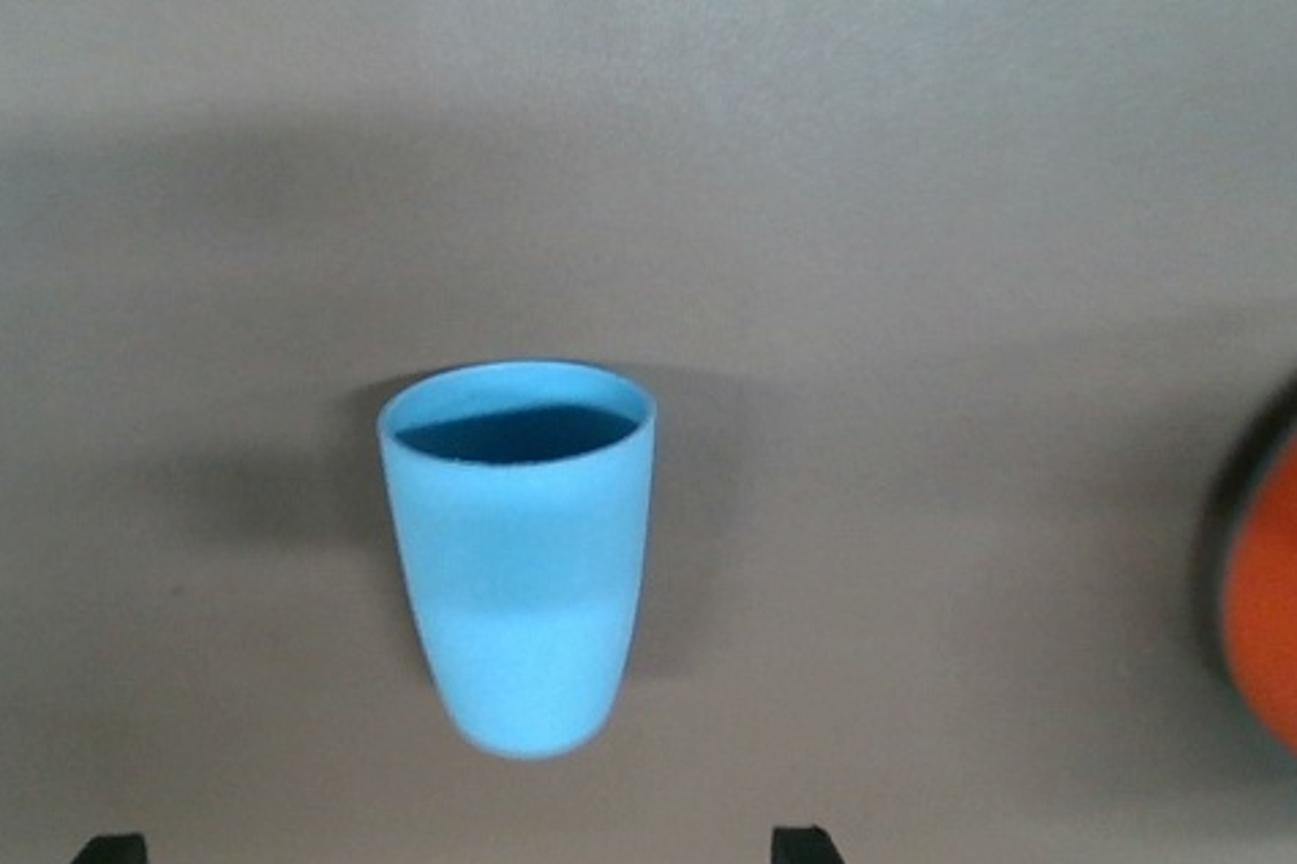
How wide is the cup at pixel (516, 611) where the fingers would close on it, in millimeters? 69 mm
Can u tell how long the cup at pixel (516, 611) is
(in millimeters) 119 mm
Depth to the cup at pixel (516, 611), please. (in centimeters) 28.6 cm
